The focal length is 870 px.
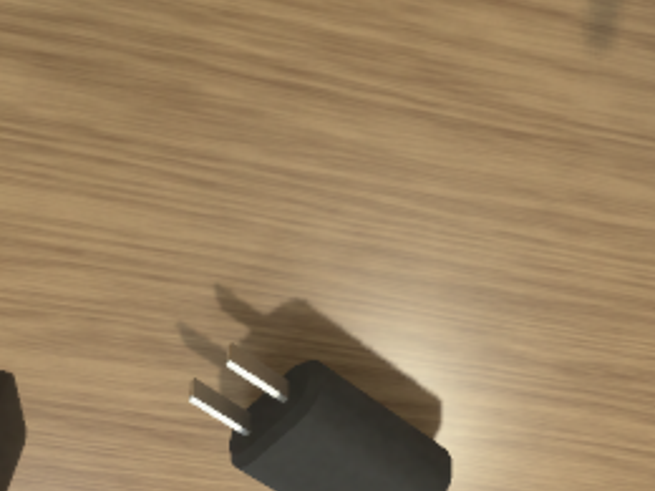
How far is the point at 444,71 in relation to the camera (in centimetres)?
16.3

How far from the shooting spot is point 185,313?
0.613 feet

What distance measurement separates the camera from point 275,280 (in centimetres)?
18.4

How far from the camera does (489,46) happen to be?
161 millimetres

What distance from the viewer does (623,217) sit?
18.1 centimetres

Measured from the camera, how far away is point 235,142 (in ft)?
0.549

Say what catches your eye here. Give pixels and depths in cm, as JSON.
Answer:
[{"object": "charger", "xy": [331, 449], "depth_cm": 18.5}]

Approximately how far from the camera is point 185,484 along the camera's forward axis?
0.213 m

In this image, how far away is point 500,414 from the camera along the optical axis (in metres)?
0.206
